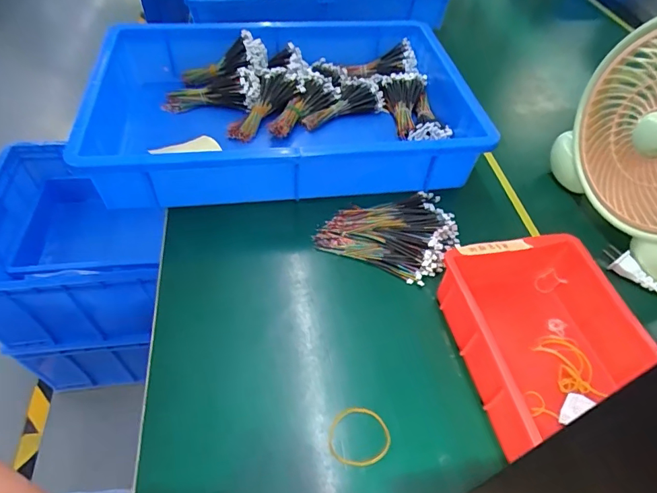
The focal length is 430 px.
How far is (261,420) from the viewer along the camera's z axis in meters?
0.336

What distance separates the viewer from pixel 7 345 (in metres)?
0.881

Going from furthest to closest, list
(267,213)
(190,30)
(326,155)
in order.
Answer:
1. (190,30)
2. (267,213)
3. (326,155)

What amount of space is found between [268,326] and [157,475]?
139mm

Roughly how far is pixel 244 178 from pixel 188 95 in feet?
0.763

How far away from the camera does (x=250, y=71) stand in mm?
603

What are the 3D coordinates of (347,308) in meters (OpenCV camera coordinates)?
(0.018, 0.059, 0.411)

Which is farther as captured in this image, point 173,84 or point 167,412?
point 173,84

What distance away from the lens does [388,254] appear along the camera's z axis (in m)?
0.451

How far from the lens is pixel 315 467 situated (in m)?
0.317

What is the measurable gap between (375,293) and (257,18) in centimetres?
46.9

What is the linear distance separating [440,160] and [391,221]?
87mm

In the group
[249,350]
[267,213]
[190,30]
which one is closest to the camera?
[249,350]

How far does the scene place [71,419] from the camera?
42.67 inches

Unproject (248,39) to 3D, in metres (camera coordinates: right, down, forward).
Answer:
(-0.113, -0.293, 0.613)

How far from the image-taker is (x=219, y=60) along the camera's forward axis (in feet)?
1.965

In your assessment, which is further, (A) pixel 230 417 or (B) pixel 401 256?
(B) pixel 401 256

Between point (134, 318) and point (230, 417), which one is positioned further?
point (134, 318)

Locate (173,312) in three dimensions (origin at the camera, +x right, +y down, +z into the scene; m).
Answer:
(-0.140, 0.060, 0.390)

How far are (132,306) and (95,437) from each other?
501mm

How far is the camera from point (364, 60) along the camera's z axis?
68.2 centimetres

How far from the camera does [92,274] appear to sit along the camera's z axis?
2.586 ft

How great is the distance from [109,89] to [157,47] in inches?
4.49
